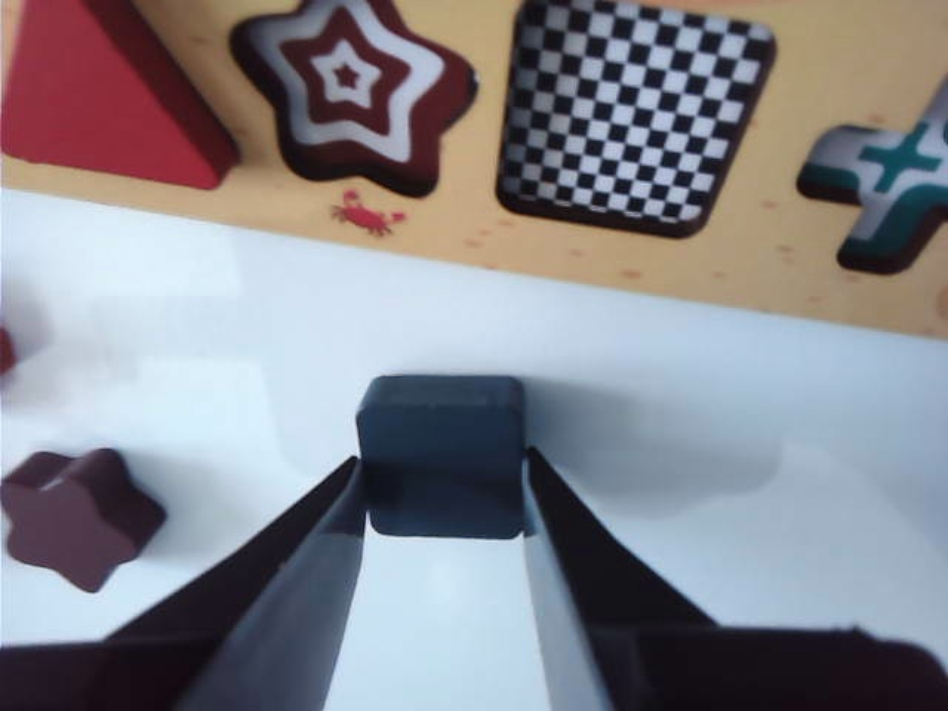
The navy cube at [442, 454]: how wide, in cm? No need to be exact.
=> 3
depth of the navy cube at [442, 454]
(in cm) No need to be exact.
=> 12
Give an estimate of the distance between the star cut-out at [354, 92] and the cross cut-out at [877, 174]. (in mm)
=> 81
